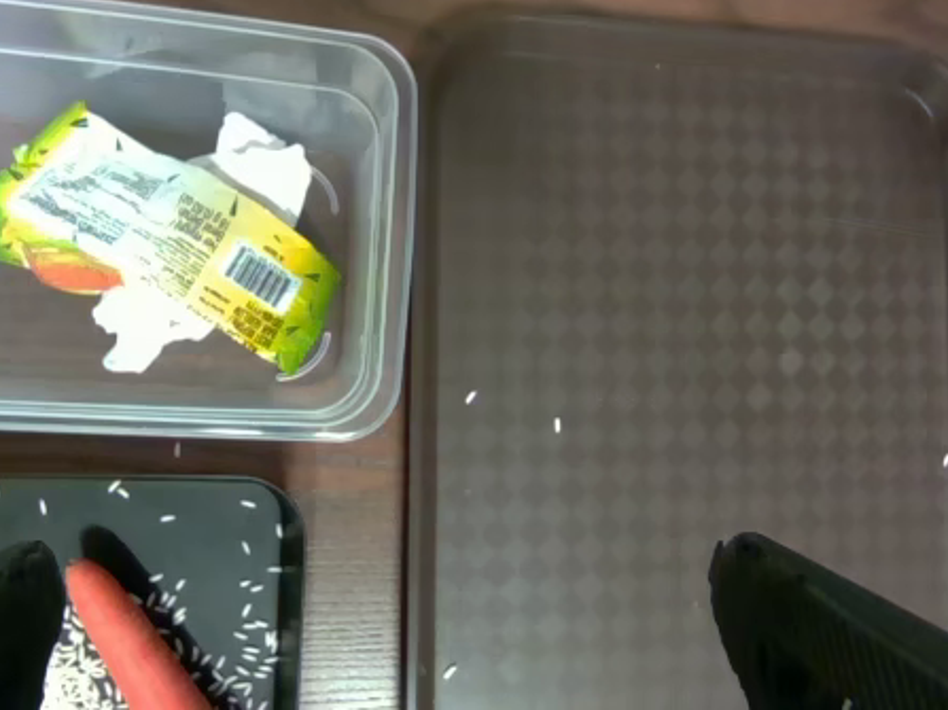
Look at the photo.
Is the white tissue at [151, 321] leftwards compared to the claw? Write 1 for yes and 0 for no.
1
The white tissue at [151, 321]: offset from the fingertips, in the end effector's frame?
In the end effector's frame, the offset from the fingertips to the white tissue at [151, 321] is 0.099 m to the left, 0.052 m down and 0.191 m forward.
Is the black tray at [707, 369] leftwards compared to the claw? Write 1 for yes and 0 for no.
0
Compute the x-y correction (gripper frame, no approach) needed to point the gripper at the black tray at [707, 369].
The in-plane displacement from the gripper axis to the black tray at [707, 369] amounts to 0.157 m to the right and 0.094 m down.
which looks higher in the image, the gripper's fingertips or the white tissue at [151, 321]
The white tissue at [151, 321] is higher in the image.
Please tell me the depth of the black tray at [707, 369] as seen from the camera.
The camera depth at the black tray at [707, 369] is 0.338 m.
